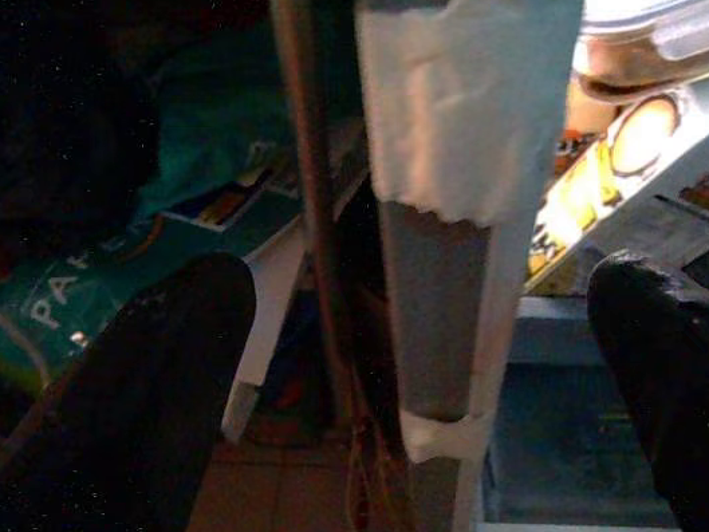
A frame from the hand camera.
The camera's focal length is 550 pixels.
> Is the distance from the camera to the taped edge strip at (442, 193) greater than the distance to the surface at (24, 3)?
No
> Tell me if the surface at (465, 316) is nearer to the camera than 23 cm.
Yes
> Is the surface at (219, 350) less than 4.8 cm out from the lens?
No
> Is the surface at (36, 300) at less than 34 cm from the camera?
No
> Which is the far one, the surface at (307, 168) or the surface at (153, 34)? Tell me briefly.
Probably the surface at (153, 34).
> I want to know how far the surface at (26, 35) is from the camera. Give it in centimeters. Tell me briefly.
38.9 cm, roughly.
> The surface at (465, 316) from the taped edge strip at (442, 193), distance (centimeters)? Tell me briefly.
Just about 4.6 cm.
